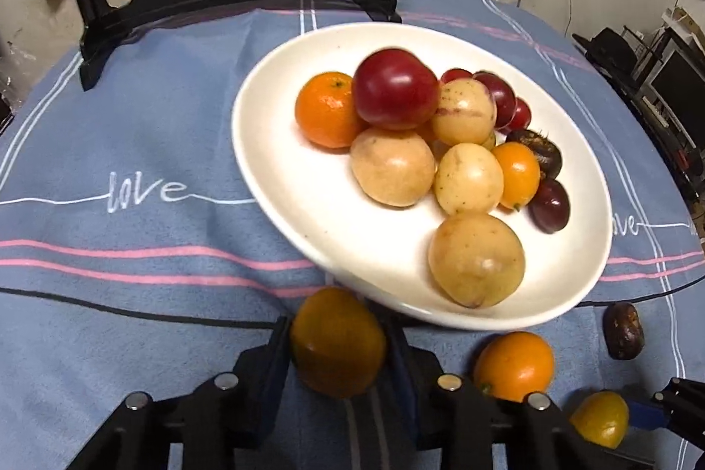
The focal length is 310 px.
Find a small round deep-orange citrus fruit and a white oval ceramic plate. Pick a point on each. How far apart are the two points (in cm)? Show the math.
Small round deep-orange citrus fruit: at (337, 344), depth ≈ 9.8 cm
White oval ceramic plate: at (282, 179), depth ≈ 14.7 cm
Gap across the image ≈ 7.1 cm
Depth gap = 14.7 - 9.8 = 4.9 cm
Straight-line distance = √(gap across the image² + depth gap²) = √(7.1² + 4.9²) = 8.6 cm
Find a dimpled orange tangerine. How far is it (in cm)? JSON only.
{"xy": [327, 109], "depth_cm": 14.7}
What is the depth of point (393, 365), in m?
0.100
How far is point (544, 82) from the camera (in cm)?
25.2
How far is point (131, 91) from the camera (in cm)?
19.8
